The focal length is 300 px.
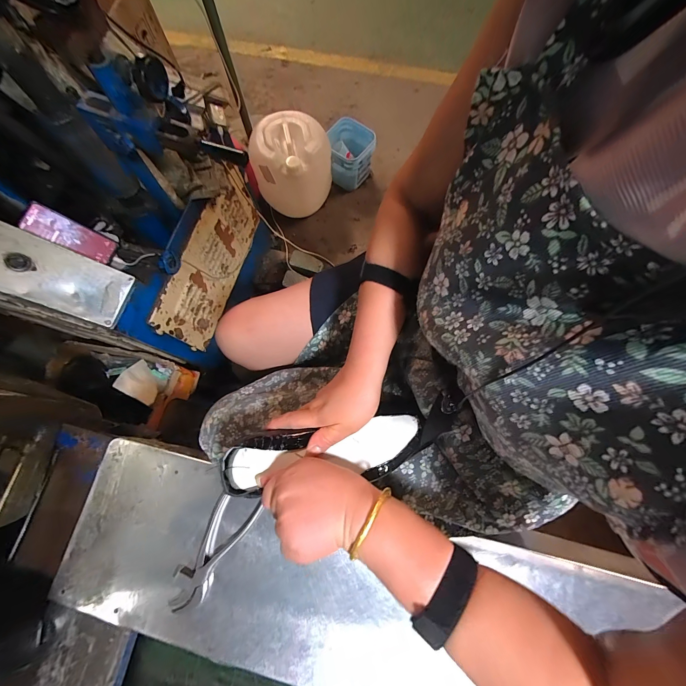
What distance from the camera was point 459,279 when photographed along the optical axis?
0.756ft

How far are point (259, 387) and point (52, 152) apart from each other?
710mm

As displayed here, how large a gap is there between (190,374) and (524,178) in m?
1.056

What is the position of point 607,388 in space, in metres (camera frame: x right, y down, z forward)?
(0.131, 0.023, 0.147)

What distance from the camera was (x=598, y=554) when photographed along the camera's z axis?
0.424 m

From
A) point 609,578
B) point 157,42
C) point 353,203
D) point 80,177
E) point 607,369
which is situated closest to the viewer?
point 607,369

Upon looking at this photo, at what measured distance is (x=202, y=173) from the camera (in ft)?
2.604

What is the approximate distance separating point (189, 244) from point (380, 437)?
0.749 metres

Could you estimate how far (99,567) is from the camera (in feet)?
1.416

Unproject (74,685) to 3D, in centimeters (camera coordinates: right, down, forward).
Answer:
(-35.6, 45.3, 40.3)

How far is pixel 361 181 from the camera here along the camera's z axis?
153.5 cm

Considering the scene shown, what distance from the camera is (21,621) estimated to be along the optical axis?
41.5cm

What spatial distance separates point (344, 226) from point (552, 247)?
144.8 cm

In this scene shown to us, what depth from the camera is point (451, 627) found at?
0.222 m

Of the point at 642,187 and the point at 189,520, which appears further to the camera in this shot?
the point at 189,520

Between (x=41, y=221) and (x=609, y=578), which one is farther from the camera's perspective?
(x=41, y=221)

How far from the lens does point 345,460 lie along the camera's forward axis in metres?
0.349

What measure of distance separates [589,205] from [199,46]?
2.326 metres

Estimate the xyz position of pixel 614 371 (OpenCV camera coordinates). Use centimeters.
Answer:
(13.0, 1.3, 14.2)

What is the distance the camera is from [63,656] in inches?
16.27

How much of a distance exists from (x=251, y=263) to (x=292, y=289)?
88.9cm

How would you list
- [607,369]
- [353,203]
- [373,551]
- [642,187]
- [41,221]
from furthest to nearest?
[353,203], [41,221], [373,551], [607,369], [642,187]

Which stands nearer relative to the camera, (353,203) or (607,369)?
(607,369)
